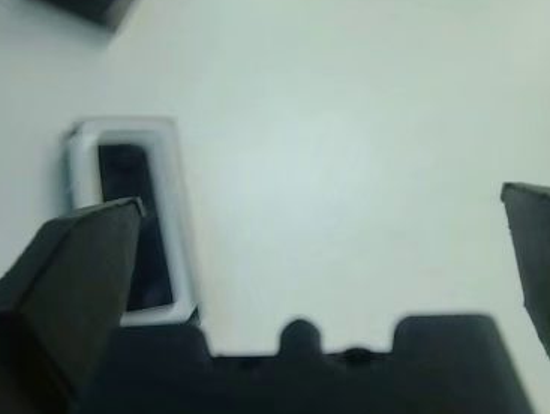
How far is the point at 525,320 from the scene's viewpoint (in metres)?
0.291

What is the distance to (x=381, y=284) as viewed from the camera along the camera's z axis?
0.875ft

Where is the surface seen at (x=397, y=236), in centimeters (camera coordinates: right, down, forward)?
(8.0, 1.9, 28.4)

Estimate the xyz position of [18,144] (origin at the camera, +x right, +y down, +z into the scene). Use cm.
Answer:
(-12.5, -3.0, 23.1)

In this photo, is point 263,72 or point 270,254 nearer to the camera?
point 270,254

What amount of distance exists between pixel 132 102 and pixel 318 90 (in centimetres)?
12.1

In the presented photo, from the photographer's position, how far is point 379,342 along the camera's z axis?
9.91 inches

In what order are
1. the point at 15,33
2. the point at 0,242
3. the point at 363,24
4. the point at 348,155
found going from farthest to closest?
the point at 363,24
the point at 348,155
the point at 15,33
the point at 0,242

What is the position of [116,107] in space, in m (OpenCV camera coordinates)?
(-0.087, -0.055, 0.255)

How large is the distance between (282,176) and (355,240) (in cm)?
6.0

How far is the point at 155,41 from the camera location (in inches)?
10.95

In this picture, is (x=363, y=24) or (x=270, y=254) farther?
(x=363, y=24)

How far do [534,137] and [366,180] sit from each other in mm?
182

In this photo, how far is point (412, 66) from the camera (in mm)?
347

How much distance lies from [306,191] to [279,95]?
6.9 cm

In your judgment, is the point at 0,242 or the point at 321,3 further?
the point at 321,3

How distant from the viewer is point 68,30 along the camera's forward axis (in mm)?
262

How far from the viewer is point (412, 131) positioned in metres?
0.322

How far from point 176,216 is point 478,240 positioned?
211 millimetres

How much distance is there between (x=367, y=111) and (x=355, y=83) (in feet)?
0.078

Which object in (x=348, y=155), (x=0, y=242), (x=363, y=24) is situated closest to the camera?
(x=0, y=242)

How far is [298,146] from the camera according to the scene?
0.936 ft

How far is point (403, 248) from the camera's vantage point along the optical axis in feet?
0.924
